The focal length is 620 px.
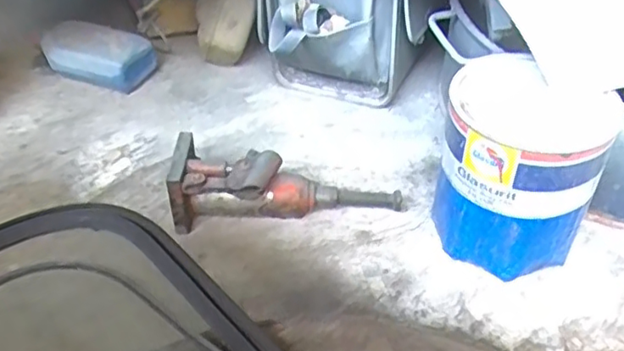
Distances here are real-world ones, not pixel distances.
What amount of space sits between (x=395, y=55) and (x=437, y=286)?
1.180ft

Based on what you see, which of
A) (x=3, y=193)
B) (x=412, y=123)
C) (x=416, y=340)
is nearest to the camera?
(x=416, y=340)

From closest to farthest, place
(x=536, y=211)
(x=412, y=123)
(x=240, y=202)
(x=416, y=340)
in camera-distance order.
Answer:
(x=416, y=340), (x=536, y=211), (x=240, y=202), (x=412, y=123)

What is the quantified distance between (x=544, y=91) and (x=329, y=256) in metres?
0.300

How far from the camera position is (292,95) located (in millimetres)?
970

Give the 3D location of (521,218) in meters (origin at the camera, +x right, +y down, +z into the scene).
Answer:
(0.209, 0.043, 0.614)

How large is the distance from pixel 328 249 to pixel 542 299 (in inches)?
9.69

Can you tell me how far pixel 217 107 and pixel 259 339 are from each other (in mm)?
581

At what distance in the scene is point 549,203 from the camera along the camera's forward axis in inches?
23.92

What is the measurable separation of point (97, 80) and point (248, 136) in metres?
0.299

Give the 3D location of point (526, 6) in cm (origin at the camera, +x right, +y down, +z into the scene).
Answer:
(23.2, -18.2, 66.4)

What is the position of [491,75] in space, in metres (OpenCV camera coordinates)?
(0.185, -0.103, 0.636)

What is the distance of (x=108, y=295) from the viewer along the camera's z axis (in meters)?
0.728

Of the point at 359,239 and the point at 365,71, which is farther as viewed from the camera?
the point at 365,71

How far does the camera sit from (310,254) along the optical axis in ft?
2.398

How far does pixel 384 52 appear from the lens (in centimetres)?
89.1

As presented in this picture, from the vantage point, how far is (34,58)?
3.458ft

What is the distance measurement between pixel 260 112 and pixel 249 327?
561 millimetres

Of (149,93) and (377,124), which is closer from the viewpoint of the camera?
(377,124)

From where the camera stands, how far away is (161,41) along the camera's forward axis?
1.030 metres

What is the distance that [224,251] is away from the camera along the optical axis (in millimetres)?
737

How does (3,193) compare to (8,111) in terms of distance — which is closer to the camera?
(3,193)

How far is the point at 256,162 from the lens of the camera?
0.732 meters
